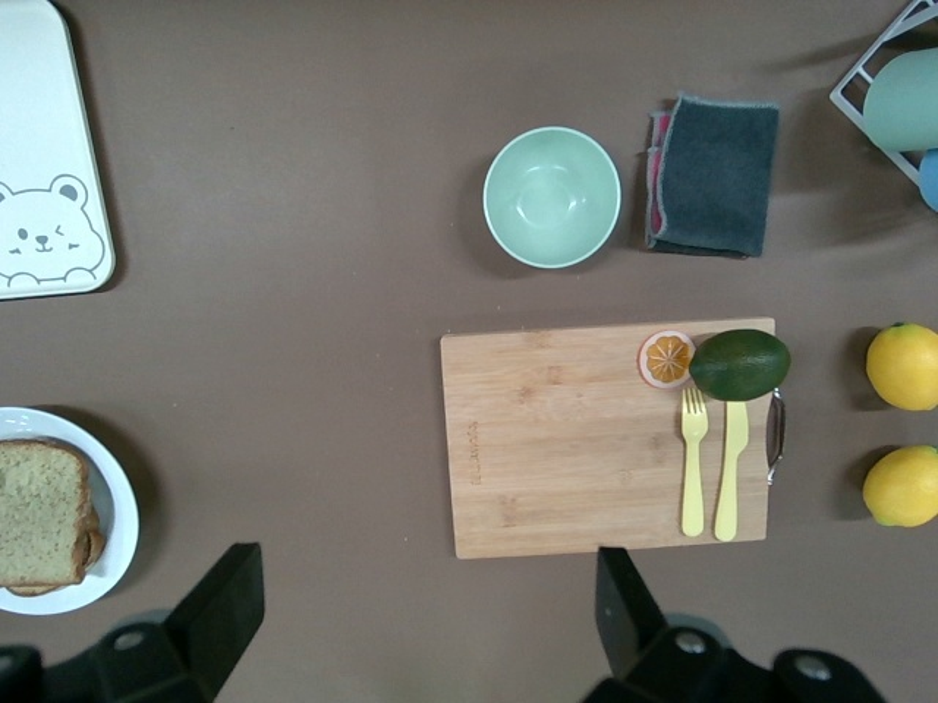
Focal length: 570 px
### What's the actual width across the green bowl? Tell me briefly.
Roughly 12.0 cm.

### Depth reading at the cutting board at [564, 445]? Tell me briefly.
About 57.6 cm from the camera.

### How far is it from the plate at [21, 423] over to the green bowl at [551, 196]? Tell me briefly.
Best guess: 56.3 cm.

